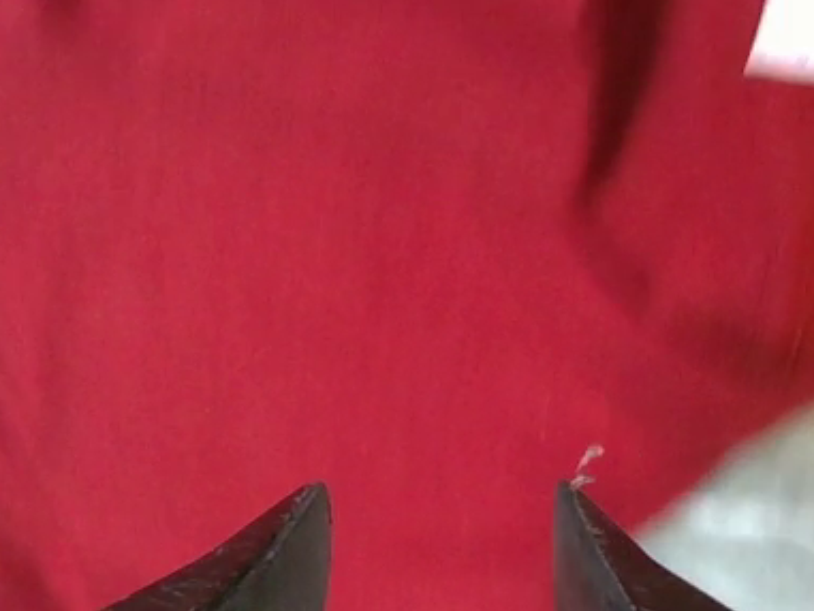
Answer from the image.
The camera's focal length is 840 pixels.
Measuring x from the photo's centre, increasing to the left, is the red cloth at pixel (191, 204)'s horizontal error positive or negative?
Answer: Positive
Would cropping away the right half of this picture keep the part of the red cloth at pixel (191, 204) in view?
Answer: Yes
